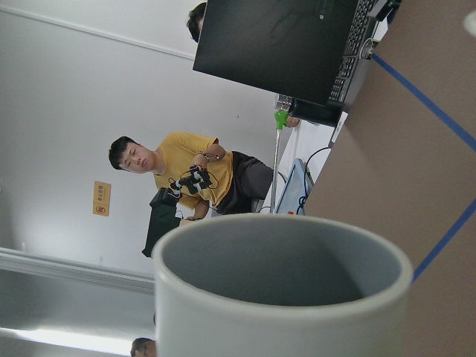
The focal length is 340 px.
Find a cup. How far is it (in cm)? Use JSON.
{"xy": [251, 284], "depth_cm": 15.2}
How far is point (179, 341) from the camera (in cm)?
9.3
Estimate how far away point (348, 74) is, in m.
0.982
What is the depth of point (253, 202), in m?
2.131
